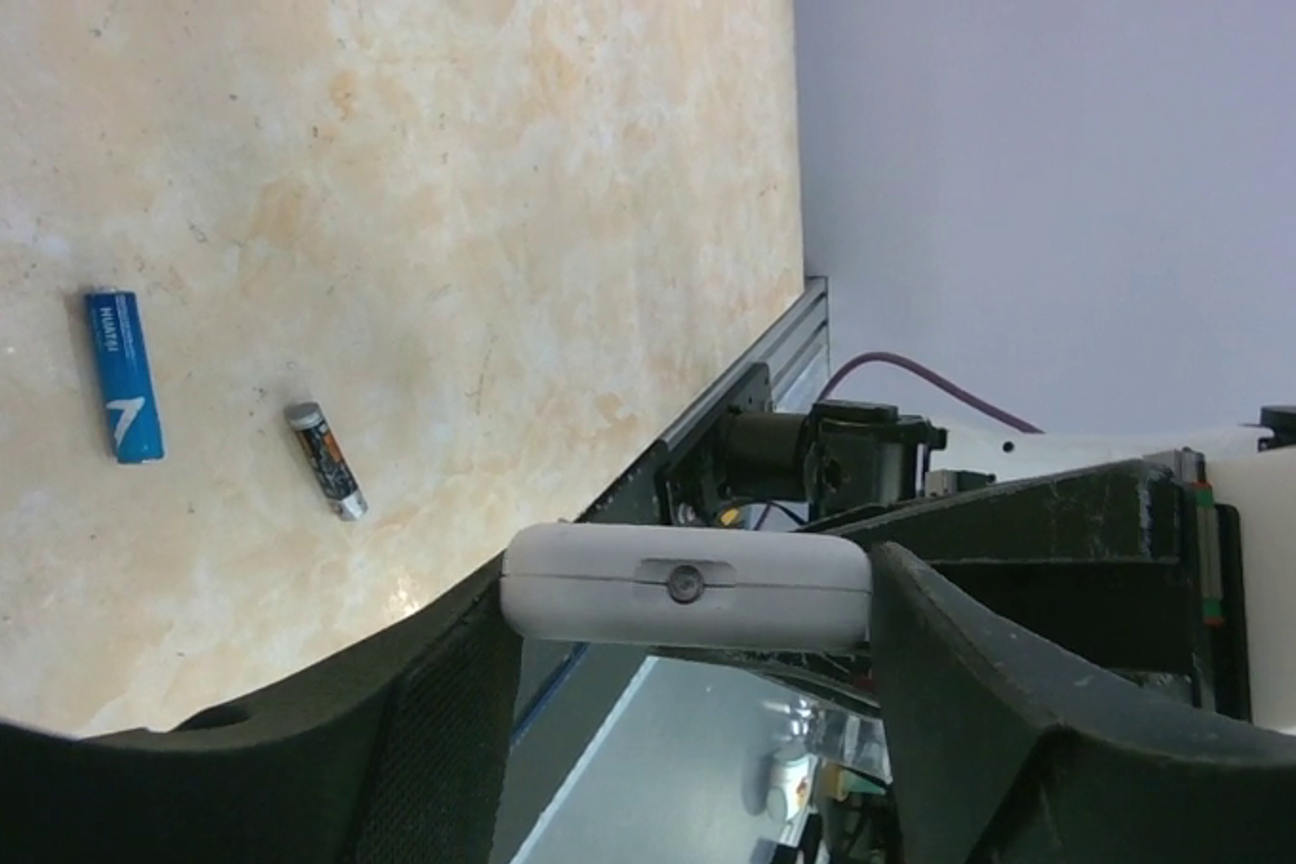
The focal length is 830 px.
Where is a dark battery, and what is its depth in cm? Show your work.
Position in the image: (305, 417)
Endpoints: (298, 404), (355, 518)
Apparent span = sqrt((355 - 298)^2 + (518 - 404)^2) = 127 px
Actual span ≈ 4.2 cm
Depth = focal length * actual span / apparent span = 830 * 4.2 / 127 = 27.4 cm
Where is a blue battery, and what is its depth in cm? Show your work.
Position in the image: (115, 309)
Endpoints: (109, 291), (140, 462)
Apparent span = sqrt((140 - 109)^2 + (462 - 291)^2) = 174 px
Actual span ≈ 4.2 cm
Depth = focal length * actual span / apparent span = 830 * 4.2 / 174 = 20.0 cm
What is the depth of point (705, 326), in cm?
55.8
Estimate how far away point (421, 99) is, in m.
0.295
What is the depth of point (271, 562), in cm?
25.4
